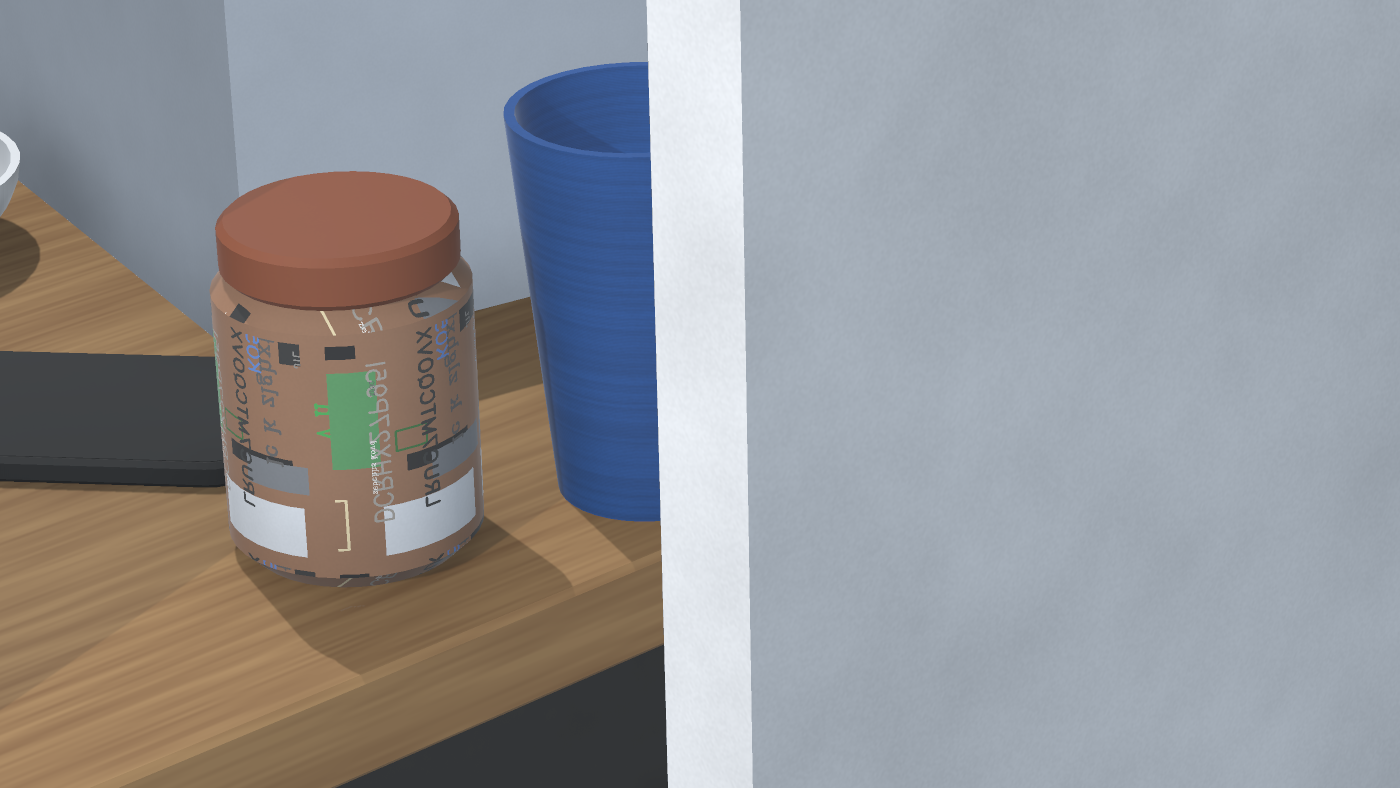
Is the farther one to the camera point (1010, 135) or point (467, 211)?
point (467, 211)

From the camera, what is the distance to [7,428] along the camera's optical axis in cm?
110.1

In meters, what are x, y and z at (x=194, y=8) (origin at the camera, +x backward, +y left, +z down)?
(-1.125, 0.152, -0.116)

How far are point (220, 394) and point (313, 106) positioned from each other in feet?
0.47

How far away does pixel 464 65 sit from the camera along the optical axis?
1157mm

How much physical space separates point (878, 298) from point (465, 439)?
0.48 m

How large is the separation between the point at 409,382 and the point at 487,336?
176mm

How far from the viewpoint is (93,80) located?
3.982 feet

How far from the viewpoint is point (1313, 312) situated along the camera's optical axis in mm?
621

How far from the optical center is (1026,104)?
21.93 inches

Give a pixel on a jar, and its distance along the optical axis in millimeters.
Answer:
(347, 378), 991 millimeters

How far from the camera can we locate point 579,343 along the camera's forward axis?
103.3 cm

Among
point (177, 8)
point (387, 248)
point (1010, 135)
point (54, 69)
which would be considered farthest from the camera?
point (54, 69)

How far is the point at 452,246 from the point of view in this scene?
3.292ft

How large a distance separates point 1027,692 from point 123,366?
23.07 inches

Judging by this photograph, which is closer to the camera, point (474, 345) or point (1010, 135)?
point (1010, 135)

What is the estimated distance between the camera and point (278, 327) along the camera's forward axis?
98.9 cm

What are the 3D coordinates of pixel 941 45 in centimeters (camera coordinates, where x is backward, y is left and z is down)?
(-54.1, -3.5, -5.0)
